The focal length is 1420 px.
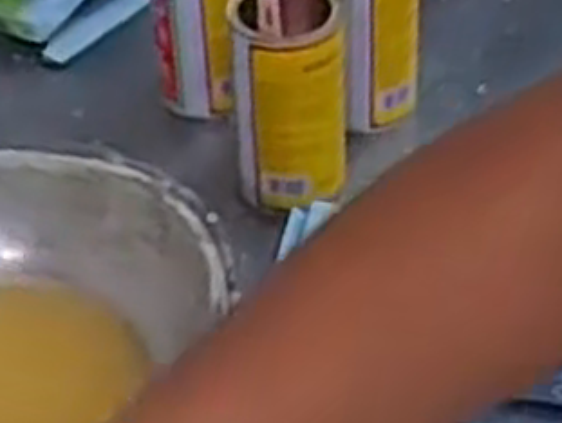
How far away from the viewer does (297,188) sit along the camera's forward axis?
35.89 inches

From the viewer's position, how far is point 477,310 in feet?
1.517

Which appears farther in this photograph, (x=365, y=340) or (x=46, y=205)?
(x=46, y=205)

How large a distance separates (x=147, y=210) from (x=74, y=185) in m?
0.044

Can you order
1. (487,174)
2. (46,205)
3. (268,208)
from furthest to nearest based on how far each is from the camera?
1. (268,208)
2. (46,205)
3. (487,174)

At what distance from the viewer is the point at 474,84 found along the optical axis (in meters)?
1.014

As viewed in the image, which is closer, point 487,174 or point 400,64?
point 487,174

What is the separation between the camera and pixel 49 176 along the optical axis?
2.610 feet

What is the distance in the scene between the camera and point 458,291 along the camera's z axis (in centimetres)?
45.8

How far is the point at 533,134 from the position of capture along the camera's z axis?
0.432 meters

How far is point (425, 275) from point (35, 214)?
39.4 cm

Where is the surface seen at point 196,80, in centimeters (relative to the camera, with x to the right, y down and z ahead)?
(-5.9, -9.1, 98.8)

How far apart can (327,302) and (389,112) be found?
0.523 metres

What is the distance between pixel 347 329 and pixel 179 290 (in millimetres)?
326

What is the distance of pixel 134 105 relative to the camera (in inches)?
39.90

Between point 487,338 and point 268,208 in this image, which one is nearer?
point 487,338

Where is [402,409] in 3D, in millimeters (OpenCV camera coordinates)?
(40, 65, 481)

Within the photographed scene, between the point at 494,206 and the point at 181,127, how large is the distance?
585 millimetres

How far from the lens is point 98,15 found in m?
1.063

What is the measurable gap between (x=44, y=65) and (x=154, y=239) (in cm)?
29.6

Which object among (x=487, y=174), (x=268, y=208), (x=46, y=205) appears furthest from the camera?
(x=268, y=208)

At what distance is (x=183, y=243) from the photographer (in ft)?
2.573

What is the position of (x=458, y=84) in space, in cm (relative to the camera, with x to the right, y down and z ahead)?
(12.3, -8.9, 100.1)
